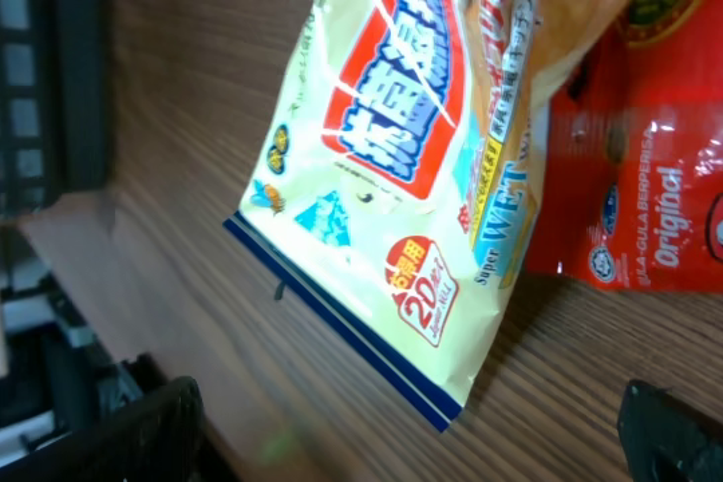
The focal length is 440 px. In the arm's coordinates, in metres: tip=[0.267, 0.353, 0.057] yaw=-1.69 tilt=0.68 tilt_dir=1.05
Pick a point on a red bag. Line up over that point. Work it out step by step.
Red bag: at (692, 202)
Going straight down, the gripper lands at: (530, 313)
Gap right in the image ~ 0.044 m
Gap up in the image ~ 0.043 m
Image right, in the arm's axes = (cos(yaw), sin(yaw)) = (cos(-1.69), sin(-1.69)) = (-0.119, -0.993)
Image up, in the arm's axes = (-sin(yaw), cos(yaw)) = (0.993, -0.119)
Move = gap right * image right + gap up * image up = 0.044 * (-0.119, -0.993) + 0.043 * (0.993, -0.119) = (0.037, -0.049) m
New position = tip + move = (0.267, 0.353) + (0.037, -0.049) = (0.304, 0.304) m
Distance to move = sqrt(0.037**2 + (-0.049)**2) = 0.061 m
Lined up to begin with (within 0.02 m)? 0.061 >= 0.02, so no
